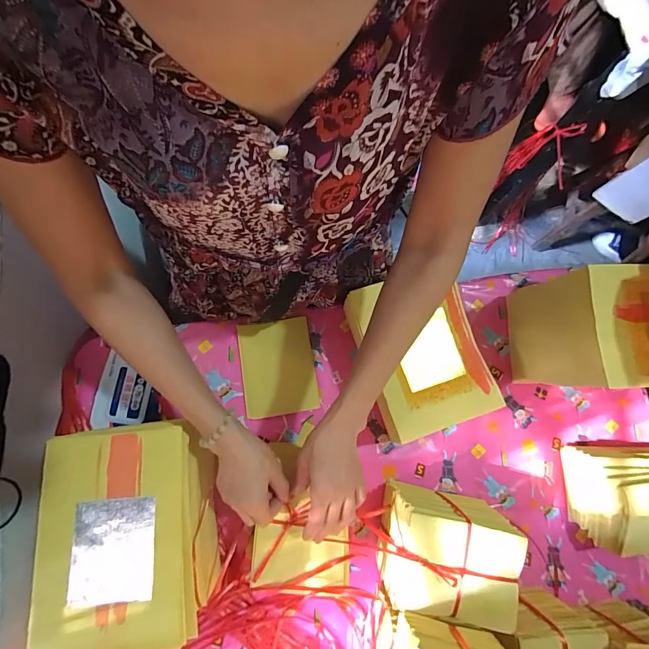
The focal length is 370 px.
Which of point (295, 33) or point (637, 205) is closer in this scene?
point (295, 33)

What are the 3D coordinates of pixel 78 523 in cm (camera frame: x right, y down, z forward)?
(-28.2, 22.8, 42.1)

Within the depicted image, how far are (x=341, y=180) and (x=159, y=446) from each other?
379 millimetres

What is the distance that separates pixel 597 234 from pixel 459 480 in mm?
1412

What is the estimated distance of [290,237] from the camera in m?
0.323

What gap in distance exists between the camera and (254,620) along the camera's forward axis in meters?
0.552

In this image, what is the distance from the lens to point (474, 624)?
18.60 inches

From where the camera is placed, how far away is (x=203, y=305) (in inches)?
21.30

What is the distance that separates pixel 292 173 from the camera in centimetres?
25.2

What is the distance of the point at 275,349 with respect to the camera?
0.634m

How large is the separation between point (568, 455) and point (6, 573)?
825 mm

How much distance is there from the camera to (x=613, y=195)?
115.7cm

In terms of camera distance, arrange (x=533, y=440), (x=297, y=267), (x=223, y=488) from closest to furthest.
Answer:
(x=297, y=267) < (x=223, y=488) < (x=533, y=440)

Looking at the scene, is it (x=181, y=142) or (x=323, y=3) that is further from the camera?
(x=181, y=142)

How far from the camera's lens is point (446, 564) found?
18.47 inches

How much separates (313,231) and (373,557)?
54.2cm

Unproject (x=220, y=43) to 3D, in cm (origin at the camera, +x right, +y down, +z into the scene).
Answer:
(-4.9, -13.3, 17.4)

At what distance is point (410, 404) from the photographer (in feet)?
1.755

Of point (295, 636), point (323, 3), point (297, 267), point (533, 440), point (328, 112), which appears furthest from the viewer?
point (533, 440)

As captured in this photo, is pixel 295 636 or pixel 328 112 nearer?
pixel 328 112

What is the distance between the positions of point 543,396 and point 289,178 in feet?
2.013

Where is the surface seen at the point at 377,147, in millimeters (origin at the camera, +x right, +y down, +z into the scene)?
(35, -116, 242)

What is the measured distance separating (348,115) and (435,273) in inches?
7.10
